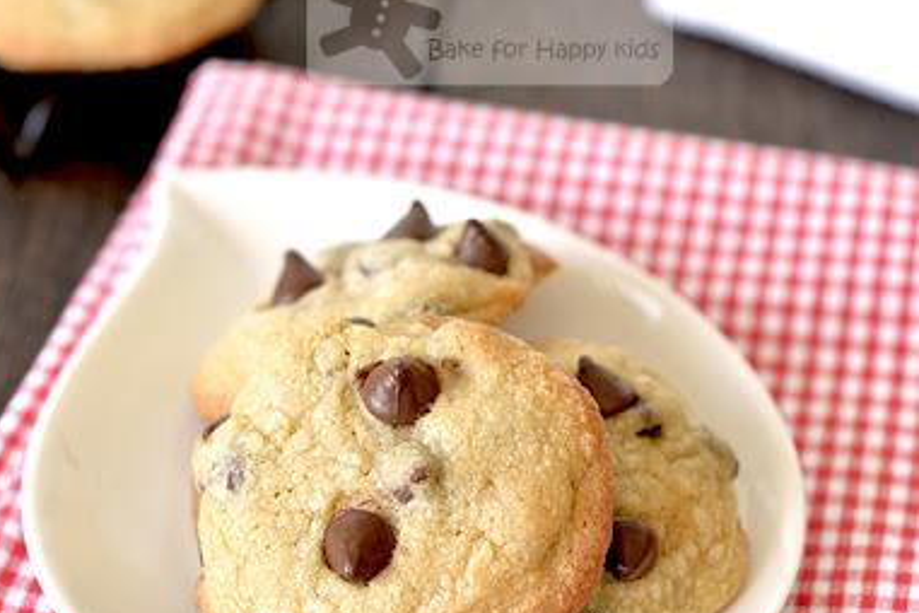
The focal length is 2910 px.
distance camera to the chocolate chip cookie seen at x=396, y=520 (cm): 47.1
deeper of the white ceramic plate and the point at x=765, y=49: point at x=765, y=49
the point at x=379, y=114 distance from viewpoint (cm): 61.0
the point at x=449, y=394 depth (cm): 47.9
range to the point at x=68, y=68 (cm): 64.5
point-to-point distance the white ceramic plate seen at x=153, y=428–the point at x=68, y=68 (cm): 14.2
